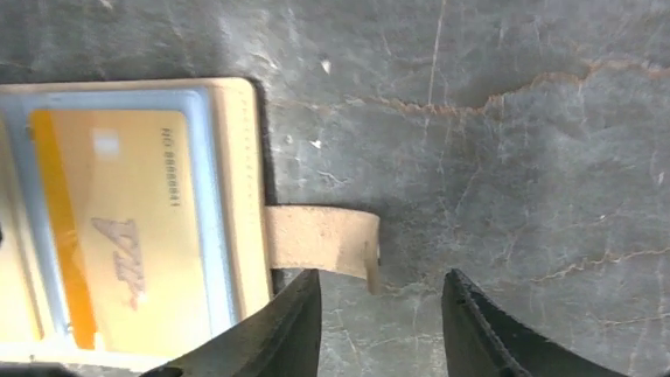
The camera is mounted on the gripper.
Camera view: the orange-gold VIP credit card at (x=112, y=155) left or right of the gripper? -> left
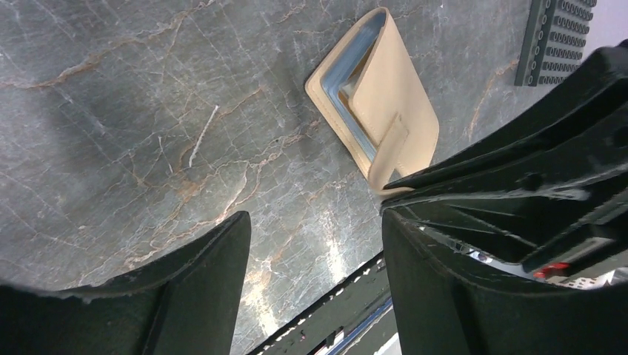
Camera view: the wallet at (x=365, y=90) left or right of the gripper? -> right
